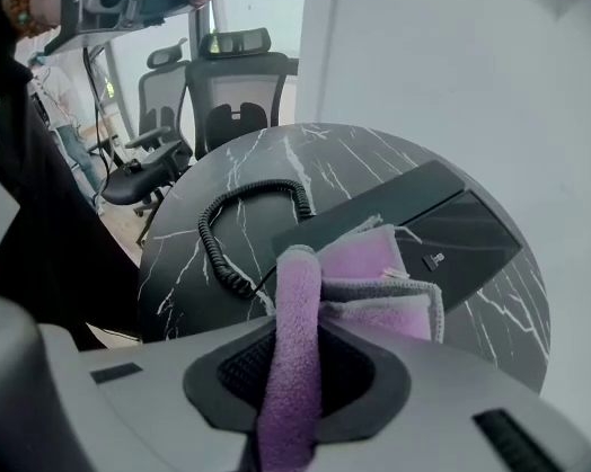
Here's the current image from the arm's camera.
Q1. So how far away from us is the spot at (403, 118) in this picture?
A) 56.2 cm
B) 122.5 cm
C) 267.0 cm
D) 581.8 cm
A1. A

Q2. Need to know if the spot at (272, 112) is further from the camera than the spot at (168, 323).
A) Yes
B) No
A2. A

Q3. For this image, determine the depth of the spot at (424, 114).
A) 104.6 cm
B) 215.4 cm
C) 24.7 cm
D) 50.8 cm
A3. D

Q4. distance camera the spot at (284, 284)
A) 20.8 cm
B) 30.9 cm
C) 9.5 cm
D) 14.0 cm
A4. C

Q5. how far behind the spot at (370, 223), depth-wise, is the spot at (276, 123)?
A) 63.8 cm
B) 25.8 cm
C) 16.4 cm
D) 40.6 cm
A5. A

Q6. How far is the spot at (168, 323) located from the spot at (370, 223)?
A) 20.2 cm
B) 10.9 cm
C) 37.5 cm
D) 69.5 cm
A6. A

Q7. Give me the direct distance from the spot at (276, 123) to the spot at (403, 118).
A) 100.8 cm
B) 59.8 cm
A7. B

